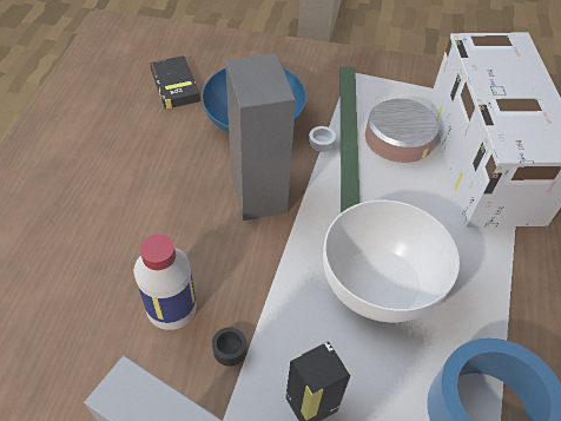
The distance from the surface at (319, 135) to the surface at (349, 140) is 4 cm.
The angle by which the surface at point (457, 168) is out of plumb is 0 degrees.
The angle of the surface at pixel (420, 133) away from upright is 89 degrees.
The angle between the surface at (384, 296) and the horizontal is 0 degrees.
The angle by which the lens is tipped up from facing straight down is 39 degrees.
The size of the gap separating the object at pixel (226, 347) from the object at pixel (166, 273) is 4 cm.
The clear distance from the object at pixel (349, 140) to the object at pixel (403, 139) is 1 cm.
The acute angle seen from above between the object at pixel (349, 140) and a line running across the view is 87 degrees.
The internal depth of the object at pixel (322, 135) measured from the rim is 1 cm.
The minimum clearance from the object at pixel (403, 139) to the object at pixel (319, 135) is 4 cm.
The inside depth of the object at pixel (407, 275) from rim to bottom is 5 cm.
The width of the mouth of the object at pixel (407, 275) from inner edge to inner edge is 13 cm.
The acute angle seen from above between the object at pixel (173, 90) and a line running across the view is 70 degrees.
